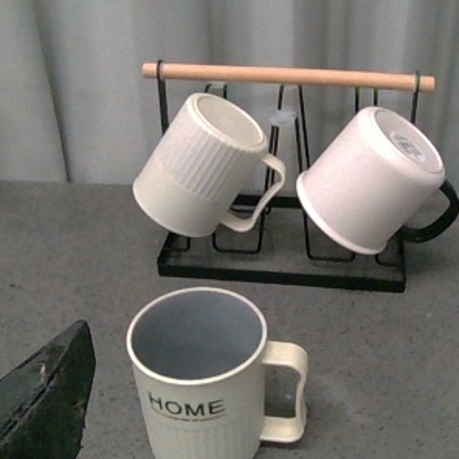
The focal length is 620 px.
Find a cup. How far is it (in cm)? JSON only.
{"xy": [199, 346], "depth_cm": 42.9}
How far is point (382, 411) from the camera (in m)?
0.439
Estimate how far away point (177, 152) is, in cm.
49.1
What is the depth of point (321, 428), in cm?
42.6
